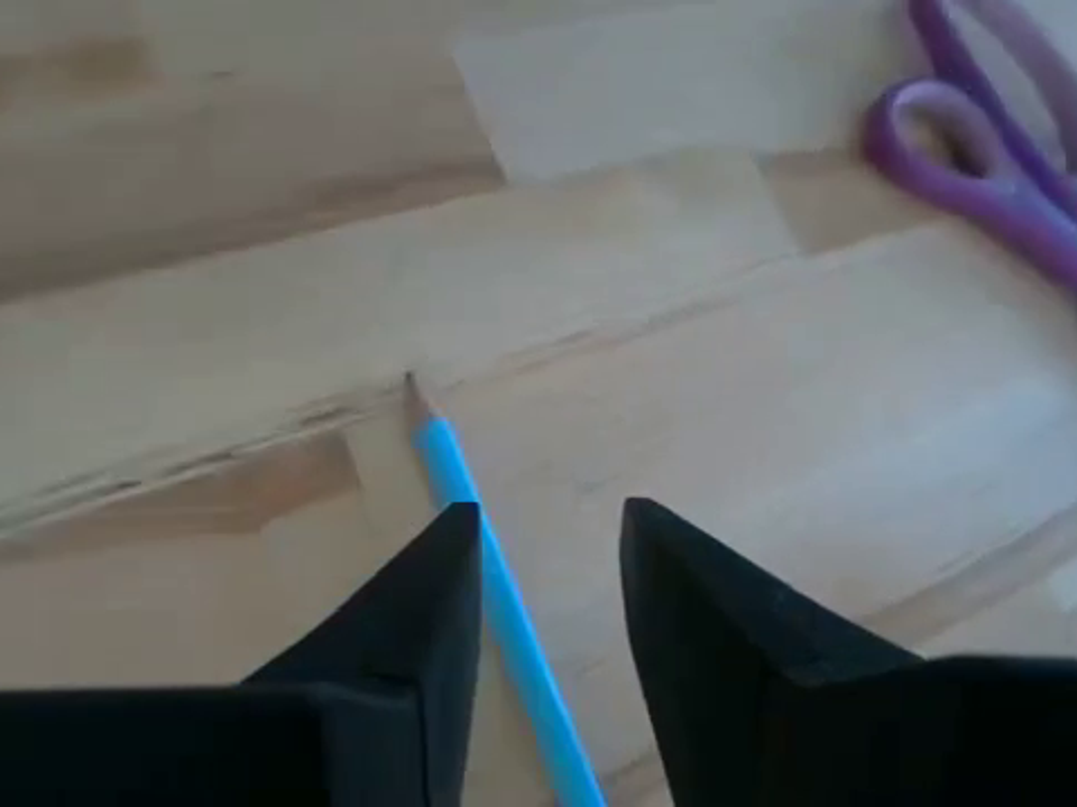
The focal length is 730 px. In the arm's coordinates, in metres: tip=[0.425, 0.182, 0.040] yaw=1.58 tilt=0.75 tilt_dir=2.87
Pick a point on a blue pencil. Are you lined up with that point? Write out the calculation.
Blue pencil: pixel (505, 617)
Spot straight below the gripper: (475, 569)
Error right in the picture ≈ 0.006 m
Error up in the picture ≈ -0.009 m
Picture right, in the arm's axes = (cos(yaw), sin(yaw)) = (cos(1.58), sin(1.58)) = (-0.009, 1.000)
Picture up, in the arm's axes = (-sin(yaw), cos(yaw)) = (-1.000, -0.009)
Move = error right × picture right + error up × picture up = 0.006 × (-0.009, 1.000) + (-0.009) × (-1.000, -0.009) = (0.009, 0.006) m
Goal = tip + move = (0.425, 0.182) + (0.009, 0.006) = (0.434, 0.188) m
Distance to move = √(0.009² + 0.006²) = 0.011 m
Lined up (within 0.02 m)? 0.011 < 0.02, so yes
